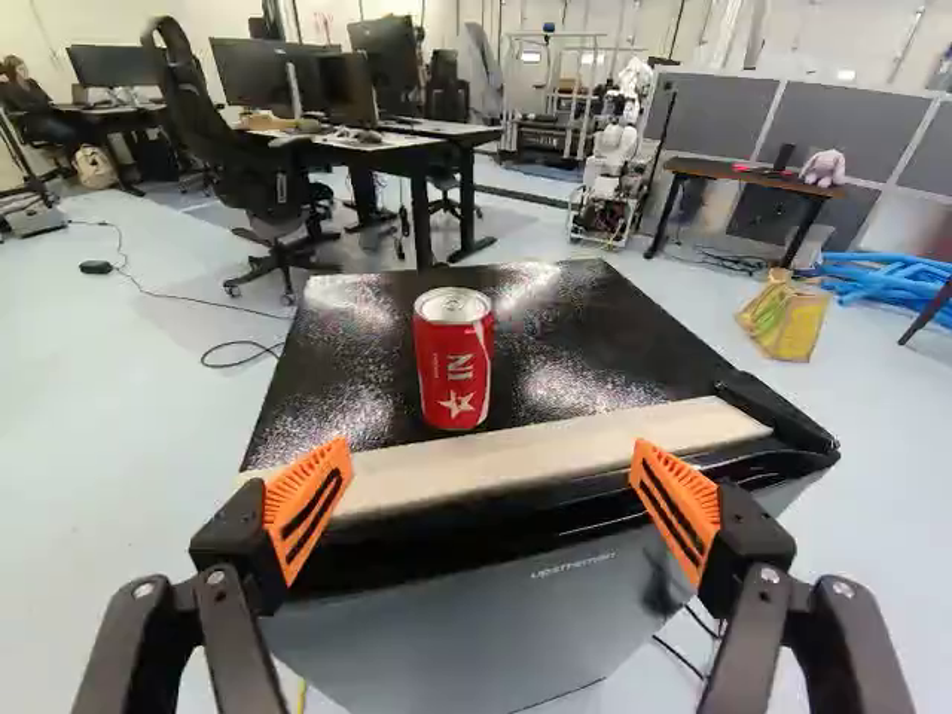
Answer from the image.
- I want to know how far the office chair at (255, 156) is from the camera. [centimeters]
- 153.6 centimeters
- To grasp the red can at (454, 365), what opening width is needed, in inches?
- 2.2 inches
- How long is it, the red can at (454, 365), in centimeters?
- 11.5 centimeters
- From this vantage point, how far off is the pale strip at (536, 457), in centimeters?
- 27.7 centimeters
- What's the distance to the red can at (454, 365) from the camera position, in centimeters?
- 26.0 centimeters
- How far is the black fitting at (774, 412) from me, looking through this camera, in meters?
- 0.307 meters
